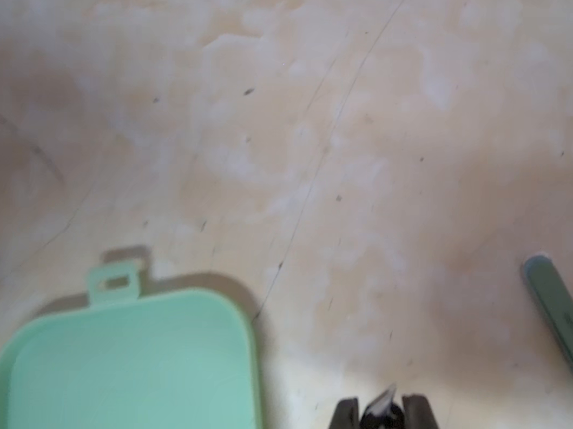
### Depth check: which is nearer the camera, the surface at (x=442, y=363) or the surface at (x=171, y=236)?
surface at (x=442, y=363)

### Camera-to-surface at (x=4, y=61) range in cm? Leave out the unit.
21.0

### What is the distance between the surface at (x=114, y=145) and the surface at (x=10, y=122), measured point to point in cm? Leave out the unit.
5.3

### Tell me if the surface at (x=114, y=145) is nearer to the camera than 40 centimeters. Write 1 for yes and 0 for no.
1

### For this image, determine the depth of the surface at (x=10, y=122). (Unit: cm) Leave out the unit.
20.4

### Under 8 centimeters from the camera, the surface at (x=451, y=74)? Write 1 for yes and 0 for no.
0

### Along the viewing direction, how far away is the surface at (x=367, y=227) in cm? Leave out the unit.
14.7

